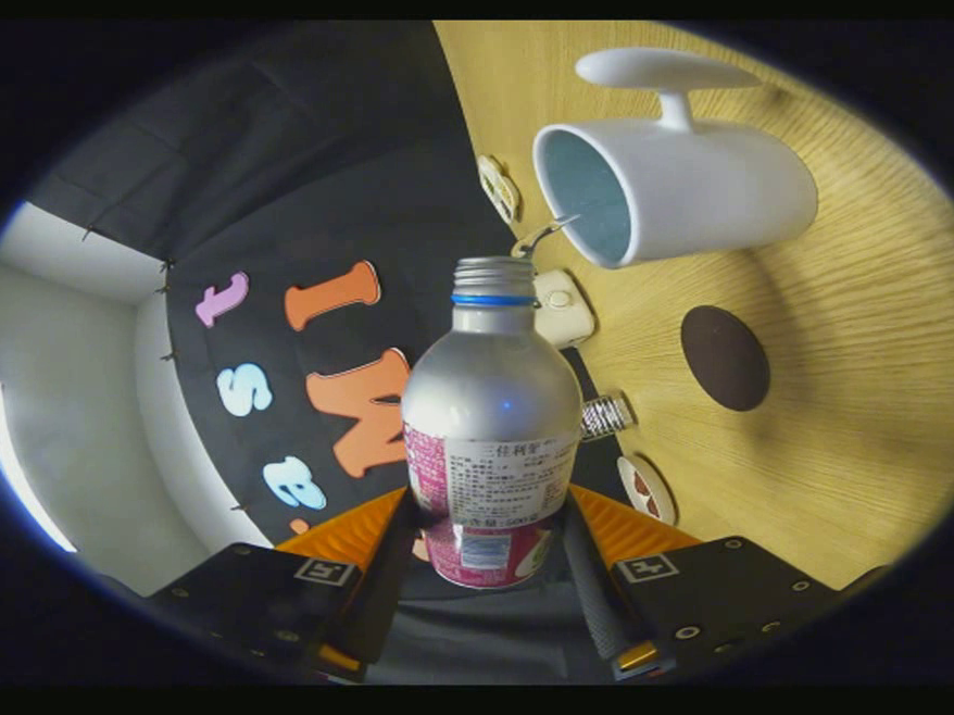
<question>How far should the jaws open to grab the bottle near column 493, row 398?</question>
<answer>Looks like 55 mm.</answer>
